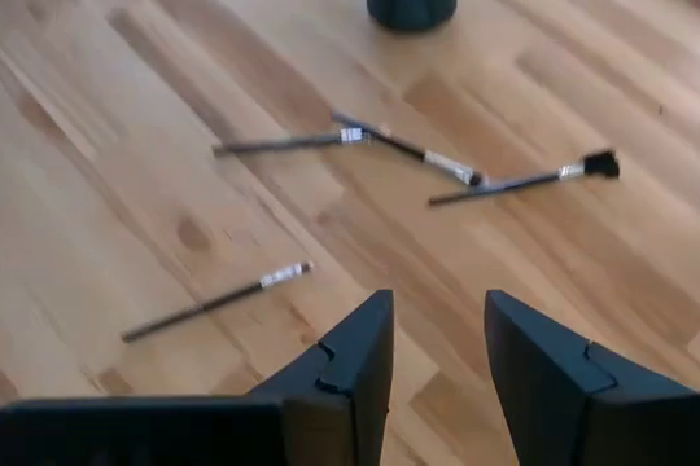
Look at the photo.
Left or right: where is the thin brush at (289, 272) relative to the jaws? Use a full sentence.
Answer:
The thin brush at (289, 272) lies to the gripper's left.
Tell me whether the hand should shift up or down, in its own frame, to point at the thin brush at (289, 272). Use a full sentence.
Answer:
In gripper coordinates, pointing straight at the thin brush at (289, 272) requires the gripper to move down.
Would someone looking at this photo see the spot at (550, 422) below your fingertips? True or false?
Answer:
True.
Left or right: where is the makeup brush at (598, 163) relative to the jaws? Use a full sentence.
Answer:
The makeup brush at (598, 163) lies to the gripper's right.
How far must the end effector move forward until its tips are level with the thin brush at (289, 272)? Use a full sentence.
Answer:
For the fingertips to be even with the thin brush at (289, 272), the arm must advance 18.5 cm.
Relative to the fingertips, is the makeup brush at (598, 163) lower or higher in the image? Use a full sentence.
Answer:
In the image, the makeup brush at (598, 163) appears higher than the fingertips.
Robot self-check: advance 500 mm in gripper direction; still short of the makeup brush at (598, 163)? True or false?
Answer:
False
